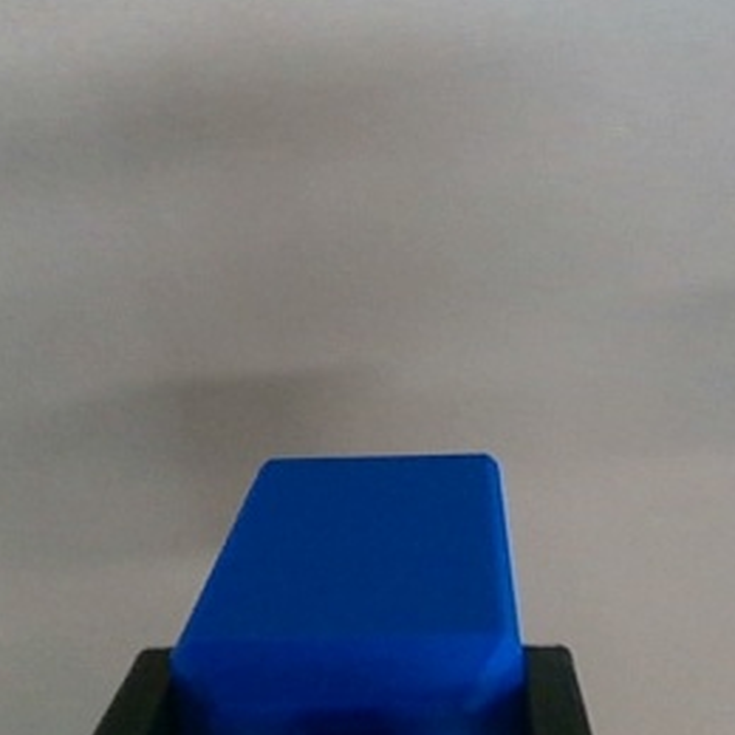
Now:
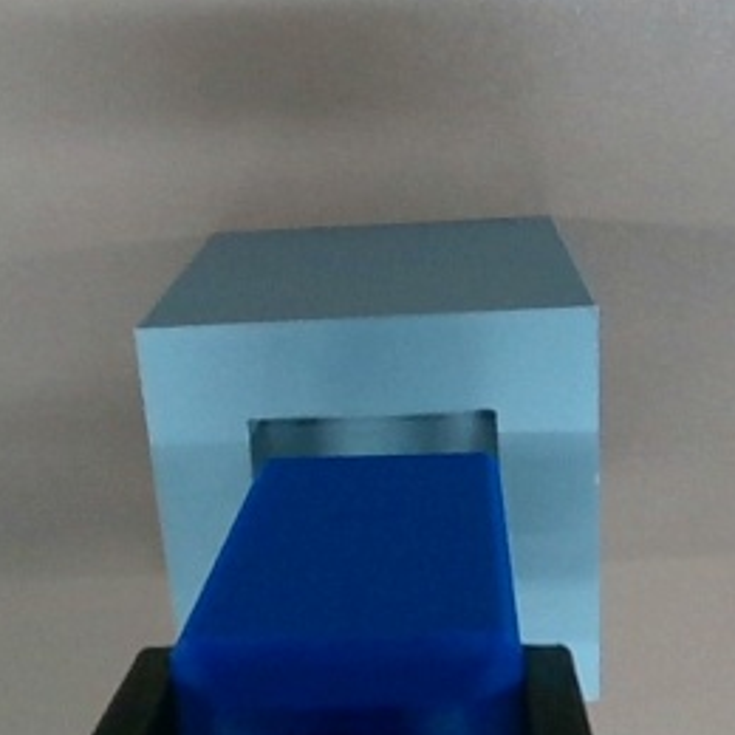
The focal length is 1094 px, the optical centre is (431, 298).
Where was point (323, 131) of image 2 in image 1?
out of view
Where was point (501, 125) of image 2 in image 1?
out of view
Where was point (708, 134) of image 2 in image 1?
out of view
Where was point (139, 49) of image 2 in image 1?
out of view
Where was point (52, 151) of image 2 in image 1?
out of view
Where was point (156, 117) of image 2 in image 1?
out of view
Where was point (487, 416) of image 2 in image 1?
out of view
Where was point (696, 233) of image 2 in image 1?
out of view
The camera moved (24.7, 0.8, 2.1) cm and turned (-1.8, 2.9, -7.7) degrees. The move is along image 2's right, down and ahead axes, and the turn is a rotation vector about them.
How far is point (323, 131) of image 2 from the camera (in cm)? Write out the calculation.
In image 1: out of view, so can't triangulate
Depth by eye ≈ 27.9 cm
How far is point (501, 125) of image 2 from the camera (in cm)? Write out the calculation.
In image 1: out of view, so can't triangulate
Depth by eye ≈ 27.9 cm
